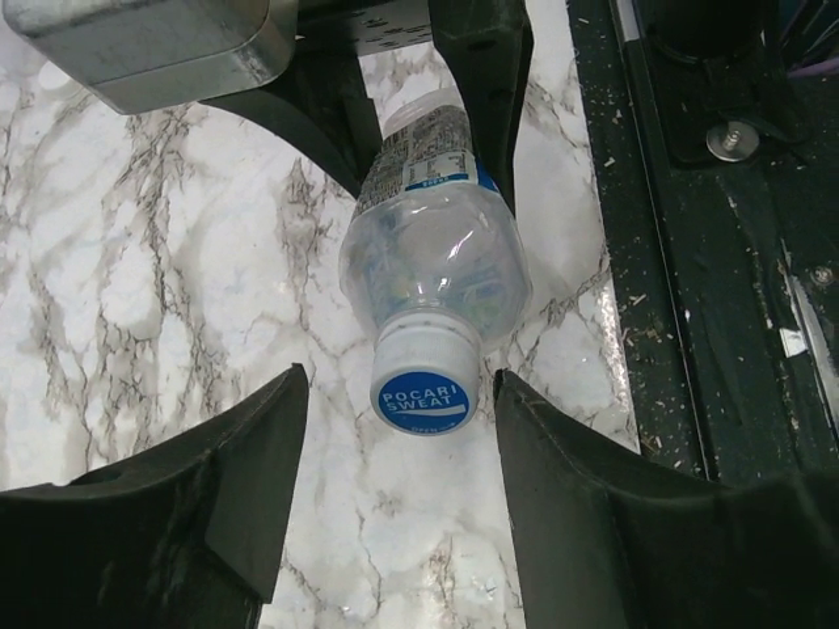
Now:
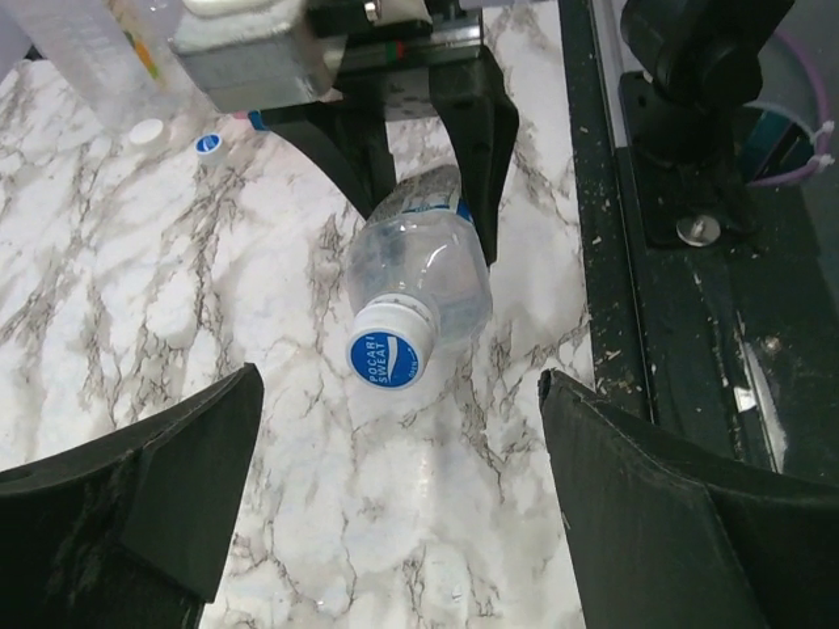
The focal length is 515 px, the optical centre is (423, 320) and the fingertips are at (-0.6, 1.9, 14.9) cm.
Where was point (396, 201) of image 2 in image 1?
[391, 168]
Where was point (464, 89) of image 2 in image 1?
[484, 24]
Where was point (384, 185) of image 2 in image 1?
[368, 143]
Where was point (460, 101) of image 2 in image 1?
[478, 40]
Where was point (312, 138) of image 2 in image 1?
[270, 107]
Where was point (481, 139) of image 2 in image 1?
[502, 84]
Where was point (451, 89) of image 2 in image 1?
[465, 25]
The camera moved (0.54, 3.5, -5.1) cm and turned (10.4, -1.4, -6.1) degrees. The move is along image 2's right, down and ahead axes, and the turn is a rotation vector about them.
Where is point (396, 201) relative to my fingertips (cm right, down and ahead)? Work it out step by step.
Match in image 1: (391, 168)
Lens distortion: small
Without the rotation = (391, 168) rotated by (-10.4, 1.4, 6.1) degrees = (415, 264)
Parallax in y = 264 - 201 = 63 px
Pixels from centre = 264 - 320 = -56 px
Depth = (focal length * move down - pixels from centre * move ahead) / parallax = (515 * 3.5 - (-56) * (-5.1)) / 63 = (1802.5 - 285.6) / 63 = 1516.9 / 63 = 24.1 cm
Right of the camera = (x - centre x) * depth / focal length = (396 - 423) * 24.1 / 515 = -1.3 cm
Down from the camera = (y - centre y) * depth / focal length = (201 - 320) * 24.1 / 515 = -5.6 cm
From the fingertips = (right, down, depth) - fingertips = (-1.3, -5.6, 24.1) - (-0.6, 1.9, 14.9) = (-0.7, -7.5, 9.2) cm
Between the fingers? no
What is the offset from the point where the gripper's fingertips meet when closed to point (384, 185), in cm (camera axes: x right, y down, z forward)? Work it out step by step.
Match in image 1: (368, 143)
Lens distortion: small
Without the rotation = (368, 143) rotated by (-10.4, 1.4, 6.1) degrees = (396, 239)
Parallax in y = 239 - 185 = 54 px
Pixels from centre = 239 - 320 = -81 px
Depth = (focal length * move down - pixels from centre * move ahead) / parallax = (515 * 3.5 - (-81) * (-5.1)) / 54 = (1802.5 - 413.1) / 54 = 1389.4 / 54 = 25.7 cm
Right of the camera = (x - centre x) * depth / focal length = (384 - 423) * 25.7 / 515 = -1.9 cm
Down from the camera = (y - centre y) * depth / focal length = (185 - 320) * 25.7 / 515 = -6.7 cm
From the fingertips = (right, down, depth) - fingertips = (-1.9, -6.7, 25.7) - (-0.6, 1.9, 14.9) = (-1.3, -8.6, 10.8) cm
Between the fingers? no
